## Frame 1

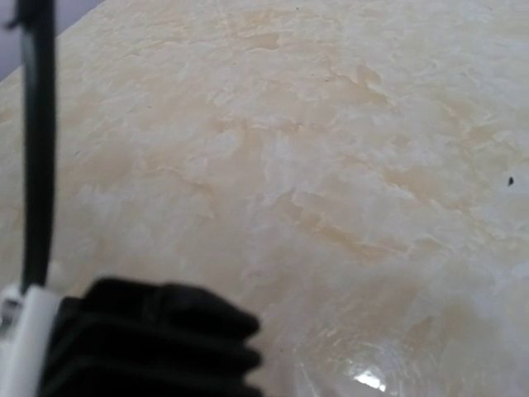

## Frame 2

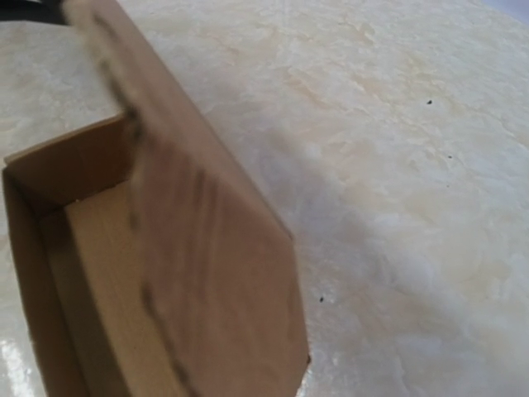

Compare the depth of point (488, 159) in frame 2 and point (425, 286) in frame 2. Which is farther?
point (488, 159) in frame 2
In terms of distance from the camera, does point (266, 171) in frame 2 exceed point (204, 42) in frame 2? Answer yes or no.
no
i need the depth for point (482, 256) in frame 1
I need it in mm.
197 millimetres
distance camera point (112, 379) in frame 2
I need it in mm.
195 millimetres
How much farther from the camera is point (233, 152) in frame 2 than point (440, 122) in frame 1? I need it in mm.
45 millimetres
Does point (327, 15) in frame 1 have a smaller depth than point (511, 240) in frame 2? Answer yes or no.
no
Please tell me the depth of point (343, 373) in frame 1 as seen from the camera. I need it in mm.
184 millimetres
